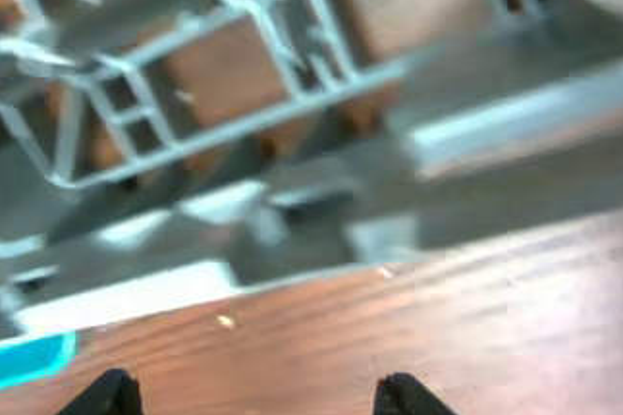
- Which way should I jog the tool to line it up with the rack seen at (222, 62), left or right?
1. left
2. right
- 1
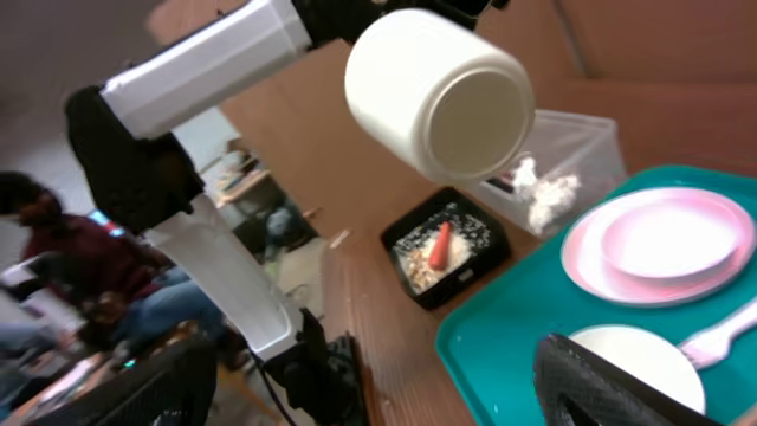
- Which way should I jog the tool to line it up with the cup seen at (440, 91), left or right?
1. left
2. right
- 2
